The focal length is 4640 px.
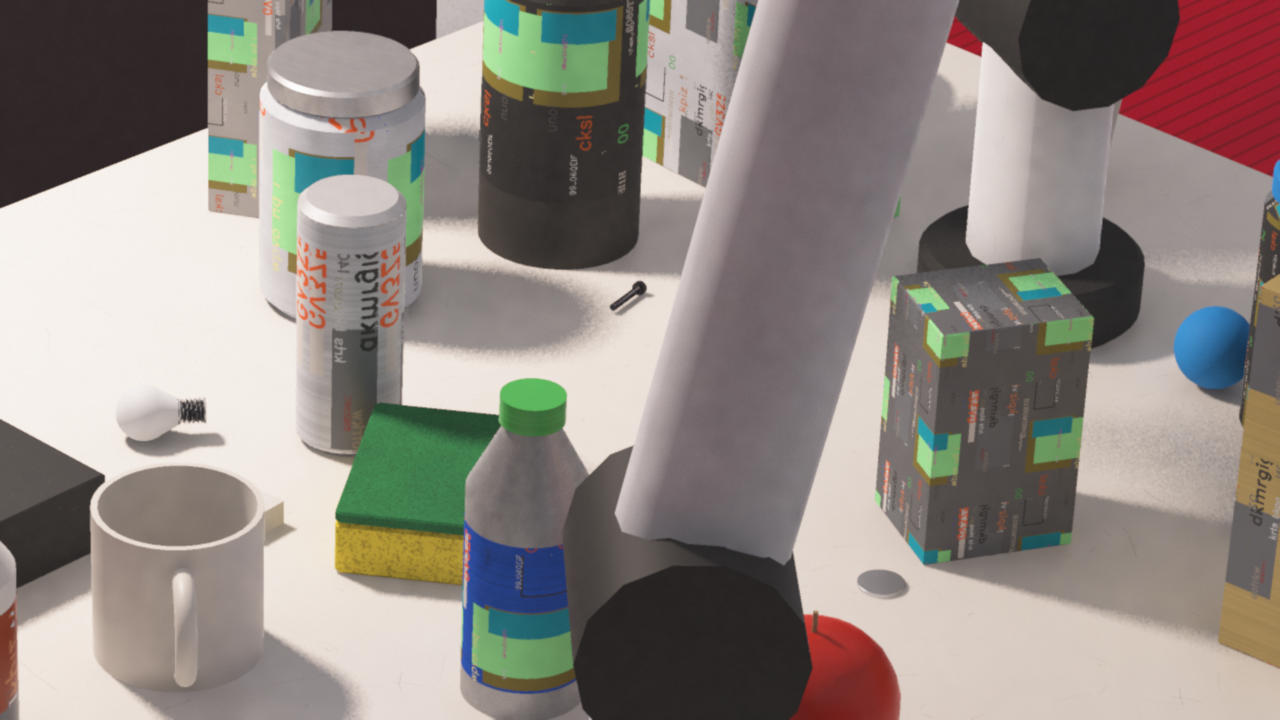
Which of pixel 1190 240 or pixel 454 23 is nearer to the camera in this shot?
pixel 1190 240

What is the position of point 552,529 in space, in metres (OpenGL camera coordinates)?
(-0.039, -0.075, -2.053)

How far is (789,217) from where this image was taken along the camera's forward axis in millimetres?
1776

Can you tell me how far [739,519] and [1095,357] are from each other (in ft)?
2.053

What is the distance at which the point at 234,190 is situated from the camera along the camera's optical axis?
8.272 feet

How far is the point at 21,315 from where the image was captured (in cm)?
241.7

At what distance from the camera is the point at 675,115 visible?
2582mm

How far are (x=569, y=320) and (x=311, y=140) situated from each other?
17.5 centimetres

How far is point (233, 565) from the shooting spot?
2.089m

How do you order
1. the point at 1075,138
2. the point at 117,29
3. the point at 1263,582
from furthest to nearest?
the point at 117,29 → the point at 1075,138 → the point at 1263,582

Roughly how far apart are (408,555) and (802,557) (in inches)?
7.59

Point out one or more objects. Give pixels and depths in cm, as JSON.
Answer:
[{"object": "sponge", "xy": [410, 493], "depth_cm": 220.6}, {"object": "mug", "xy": [177, 576], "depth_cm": 206.9}]

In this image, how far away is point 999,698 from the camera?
6.999ft

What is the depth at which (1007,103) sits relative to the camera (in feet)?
7.842

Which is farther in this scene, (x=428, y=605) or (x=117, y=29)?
(x=117, y=29)

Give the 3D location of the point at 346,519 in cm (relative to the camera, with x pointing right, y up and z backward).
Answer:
(-13.9, -7.5, -218.9)

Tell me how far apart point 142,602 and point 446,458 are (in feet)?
0.682

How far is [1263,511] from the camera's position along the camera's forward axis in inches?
84.18
